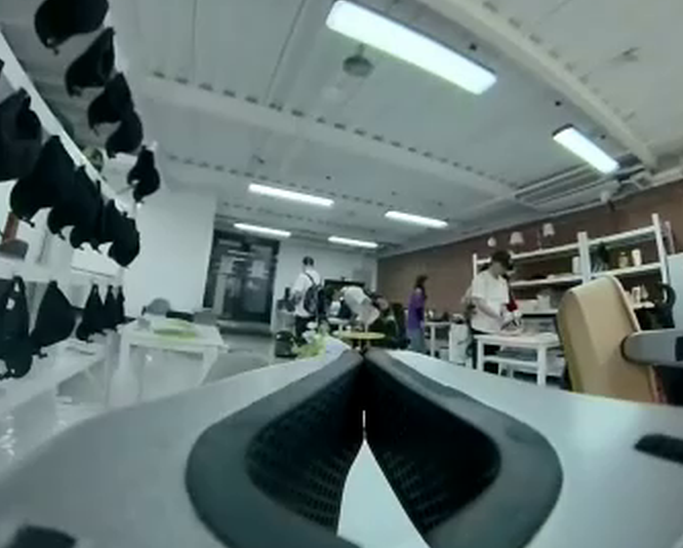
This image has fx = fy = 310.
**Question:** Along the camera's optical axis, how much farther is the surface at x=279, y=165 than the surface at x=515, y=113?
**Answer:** 158 cm.

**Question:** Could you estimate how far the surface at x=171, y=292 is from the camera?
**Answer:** 493 cm.

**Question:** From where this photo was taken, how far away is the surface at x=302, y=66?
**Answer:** 213 cm.

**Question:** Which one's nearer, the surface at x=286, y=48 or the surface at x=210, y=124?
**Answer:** The surface at x=286, y=48.

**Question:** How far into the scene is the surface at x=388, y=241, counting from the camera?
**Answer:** 540 cm.

